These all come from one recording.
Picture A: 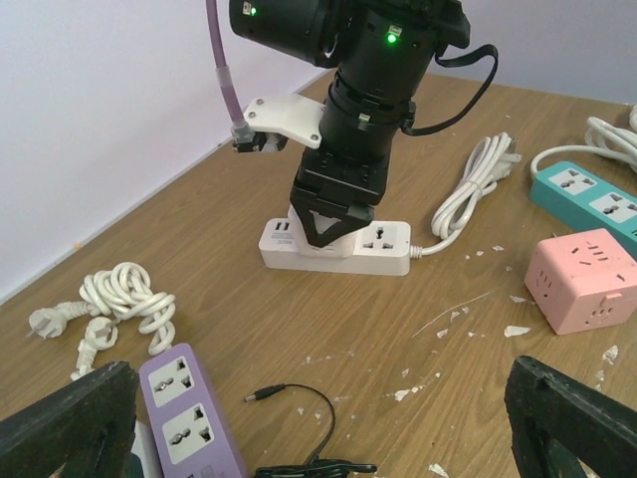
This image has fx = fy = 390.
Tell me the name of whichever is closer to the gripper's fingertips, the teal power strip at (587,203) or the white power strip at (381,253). the white power strip
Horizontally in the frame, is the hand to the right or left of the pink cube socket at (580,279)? left
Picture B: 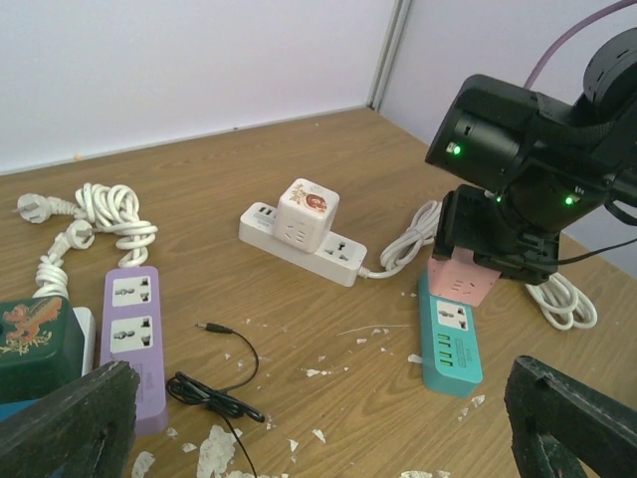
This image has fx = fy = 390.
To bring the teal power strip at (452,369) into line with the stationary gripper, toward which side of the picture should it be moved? left
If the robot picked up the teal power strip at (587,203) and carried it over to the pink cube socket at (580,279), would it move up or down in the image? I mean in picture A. down
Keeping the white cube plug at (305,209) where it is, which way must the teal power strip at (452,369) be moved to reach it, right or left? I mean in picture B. left
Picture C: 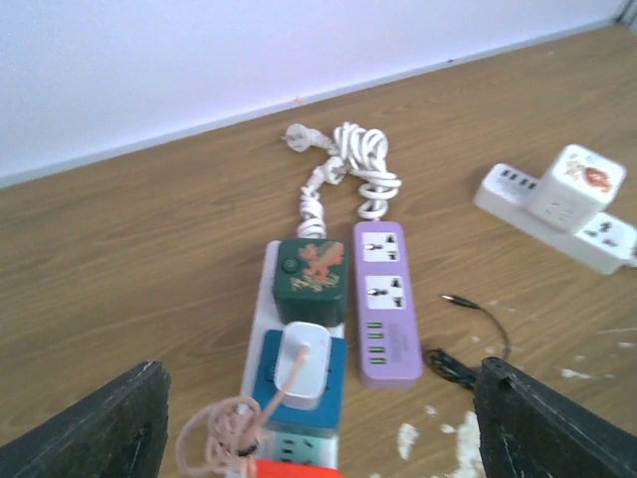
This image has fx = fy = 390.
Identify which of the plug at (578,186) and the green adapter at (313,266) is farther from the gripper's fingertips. the plug
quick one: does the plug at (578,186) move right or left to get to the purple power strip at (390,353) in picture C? left
